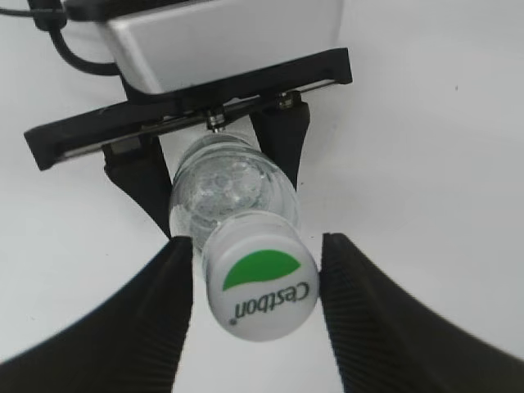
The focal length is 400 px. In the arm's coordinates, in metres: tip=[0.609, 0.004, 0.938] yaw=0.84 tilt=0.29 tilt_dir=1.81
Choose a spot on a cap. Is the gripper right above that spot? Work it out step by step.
Cap: at (259, 279)
Spot straight below the gripper: (260, 265)
Gap right in the picture ≈ -0.004 m
Gap up in the picture ≈ 0.003 m
Picture right, in the arm's axes = (cos(yaw), sin(yaw)) = (cos(0.84), sin(0.84)) = (0.667, 0.745)
Picture up, in the arm's axes = (-sin(yaw), cos(yaw)) = (-0.745, 0.667)
Move = gap right × picture right + gap up × picture up = -0.004 × (0.667, 0.745) + 0.003 × (-0.745, 0.667) = (-0.005, -0.001) m
New position = tip + move = (0.609, 0.004) + (-0.005, -0.001) = (0.604, 0.003) m
Distance to move = √((-0.005)² + (-0.001)²) = 0.005 m
Lined up (within 0.02 m)? 0.005 < 0.02, so yes
